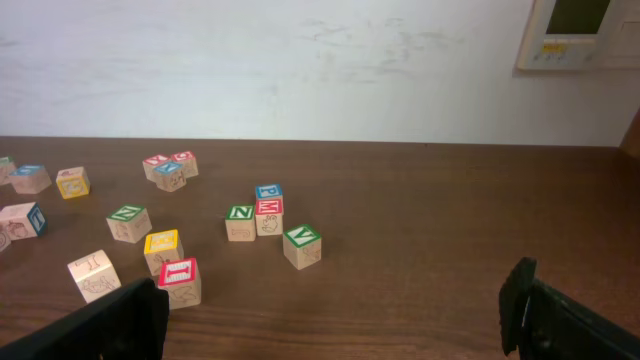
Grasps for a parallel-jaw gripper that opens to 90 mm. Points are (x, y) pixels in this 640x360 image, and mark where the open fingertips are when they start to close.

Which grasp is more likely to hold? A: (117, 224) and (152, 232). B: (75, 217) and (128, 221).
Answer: A

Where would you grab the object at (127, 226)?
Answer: [[97, 230], [166, 229]]

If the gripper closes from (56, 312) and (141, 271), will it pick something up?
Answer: Yes

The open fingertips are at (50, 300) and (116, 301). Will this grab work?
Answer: No

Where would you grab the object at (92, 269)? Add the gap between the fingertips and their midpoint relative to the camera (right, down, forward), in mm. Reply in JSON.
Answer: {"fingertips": [[70, 279], [129, 282]], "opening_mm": 59, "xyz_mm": [-208, 98, 309]}

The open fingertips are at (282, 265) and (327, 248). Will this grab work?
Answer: Yes

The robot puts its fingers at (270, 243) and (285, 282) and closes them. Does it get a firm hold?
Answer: No

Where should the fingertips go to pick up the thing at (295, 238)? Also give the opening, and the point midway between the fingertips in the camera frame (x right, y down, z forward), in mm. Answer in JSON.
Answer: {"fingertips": [[279, 261], [323, 244]], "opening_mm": 53, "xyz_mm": [-16, 78, 346]}

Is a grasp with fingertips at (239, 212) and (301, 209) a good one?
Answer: Yes

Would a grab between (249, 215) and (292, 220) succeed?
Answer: Yes

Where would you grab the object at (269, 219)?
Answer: [[222, 222], [292, 213]]

